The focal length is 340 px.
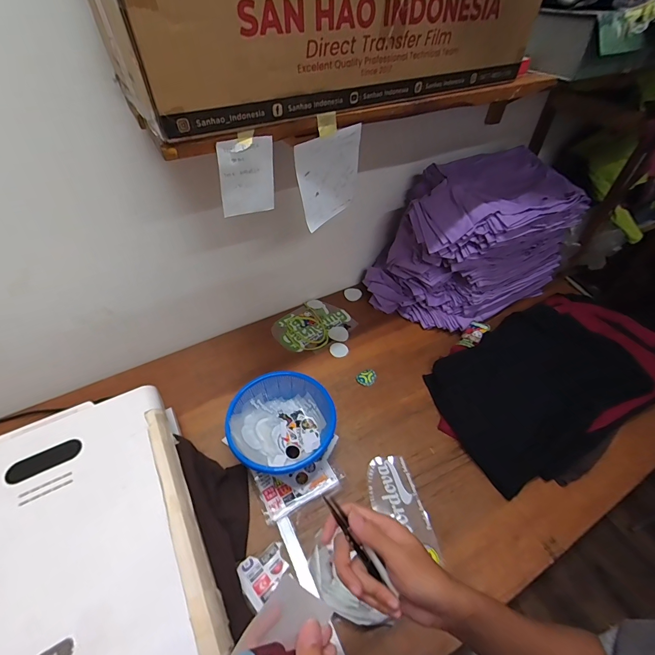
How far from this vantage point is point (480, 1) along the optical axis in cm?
49.0

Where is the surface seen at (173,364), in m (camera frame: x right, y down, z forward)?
(-0.453, 0.108, 1.008)

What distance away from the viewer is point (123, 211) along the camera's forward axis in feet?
3.005

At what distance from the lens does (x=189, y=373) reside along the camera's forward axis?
3.210 feet

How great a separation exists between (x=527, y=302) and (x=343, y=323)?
27.19 inches

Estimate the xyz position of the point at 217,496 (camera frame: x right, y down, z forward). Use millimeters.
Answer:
(-233, 360, 730)

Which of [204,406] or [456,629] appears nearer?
[456,629]

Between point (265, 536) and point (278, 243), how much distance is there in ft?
2.502

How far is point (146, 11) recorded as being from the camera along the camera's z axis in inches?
12.87

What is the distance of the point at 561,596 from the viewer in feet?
4.151

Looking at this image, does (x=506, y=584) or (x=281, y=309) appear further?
(x=281, y=309)

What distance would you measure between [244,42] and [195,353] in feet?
2.699

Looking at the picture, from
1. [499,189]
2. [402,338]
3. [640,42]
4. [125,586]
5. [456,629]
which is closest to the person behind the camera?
[456,629]

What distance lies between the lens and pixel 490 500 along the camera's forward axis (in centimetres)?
76.1

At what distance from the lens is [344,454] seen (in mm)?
828

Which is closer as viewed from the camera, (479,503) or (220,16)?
(220,16)

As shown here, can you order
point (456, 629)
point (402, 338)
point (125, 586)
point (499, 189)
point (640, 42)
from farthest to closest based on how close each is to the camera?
point (402, 338)
point (499, 189)
point (640, 42)
point (125, 586)
point (456, 629)

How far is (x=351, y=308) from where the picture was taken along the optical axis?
115.1cm

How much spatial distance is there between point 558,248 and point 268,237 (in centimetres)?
92.6

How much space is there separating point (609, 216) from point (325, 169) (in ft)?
3.785

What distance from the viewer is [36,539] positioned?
0.553 meters

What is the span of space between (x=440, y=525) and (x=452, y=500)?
0.061 meters

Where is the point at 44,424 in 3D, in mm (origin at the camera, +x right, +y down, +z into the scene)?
(-562, 193, 681)
